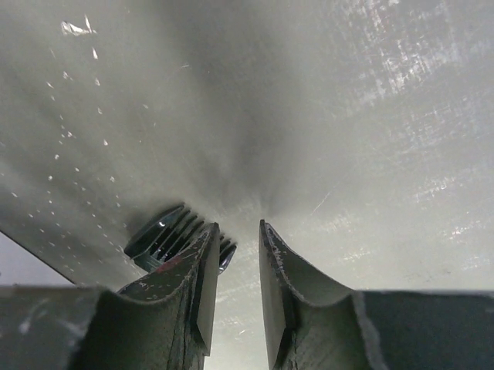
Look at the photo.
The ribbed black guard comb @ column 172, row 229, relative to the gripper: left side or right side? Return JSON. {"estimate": "left"}
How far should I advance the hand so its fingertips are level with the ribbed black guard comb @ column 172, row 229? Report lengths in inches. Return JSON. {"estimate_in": 0.3}
